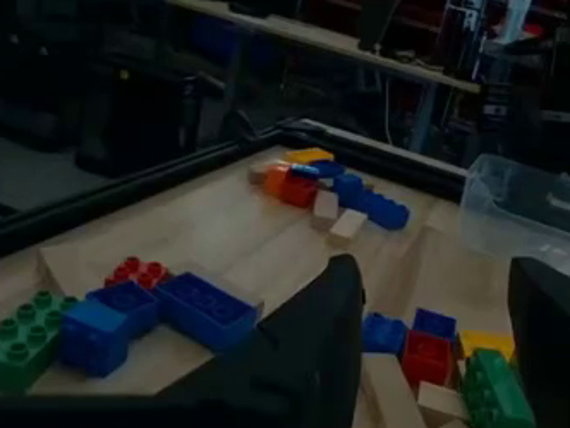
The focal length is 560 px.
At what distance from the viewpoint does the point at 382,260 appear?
1.771 feet

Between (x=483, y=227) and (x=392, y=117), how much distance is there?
2855mm

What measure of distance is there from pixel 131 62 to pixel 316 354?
8.766 ft

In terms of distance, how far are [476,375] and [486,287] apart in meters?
0.21

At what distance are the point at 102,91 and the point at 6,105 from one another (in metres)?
0.58

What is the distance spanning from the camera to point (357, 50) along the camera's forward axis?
9.745 feet

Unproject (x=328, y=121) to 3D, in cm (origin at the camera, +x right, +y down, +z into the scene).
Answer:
(27.7, -57.7, 345.4)

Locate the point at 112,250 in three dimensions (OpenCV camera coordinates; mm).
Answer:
(-134, 28, 479)

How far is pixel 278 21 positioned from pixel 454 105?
114.9cm

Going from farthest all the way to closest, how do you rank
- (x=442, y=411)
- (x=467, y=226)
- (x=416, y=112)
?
(x=416, y=112) → (x=467, y=226) → (x=442, y=411)

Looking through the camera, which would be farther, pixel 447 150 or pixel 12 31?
pixel 447 150

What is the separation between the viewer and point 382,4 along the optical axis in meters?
3.06

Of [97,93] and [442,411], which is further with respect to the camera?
[97,93]

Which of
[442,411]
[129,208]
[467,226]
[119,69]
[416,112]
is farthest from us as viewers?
[416,112]

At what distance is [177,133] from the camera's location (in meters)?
2.58

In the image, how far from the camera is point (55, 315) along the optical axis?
0.36 metres

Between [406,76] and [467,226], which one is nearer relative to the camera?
[467,226]

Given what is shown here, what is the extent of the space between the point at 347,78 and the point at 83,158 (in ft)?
5.19

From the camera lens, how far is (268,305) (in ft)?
1.44

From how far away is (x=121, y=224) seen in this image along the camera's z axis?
1.708 ft

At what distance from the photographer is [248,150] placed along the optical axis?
0.75 metres

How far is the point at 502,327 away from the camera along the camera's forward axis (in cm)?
45.8

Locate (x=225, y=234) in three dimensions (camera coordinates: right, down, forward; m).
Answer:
(-0.052, 0.019, 0.536)
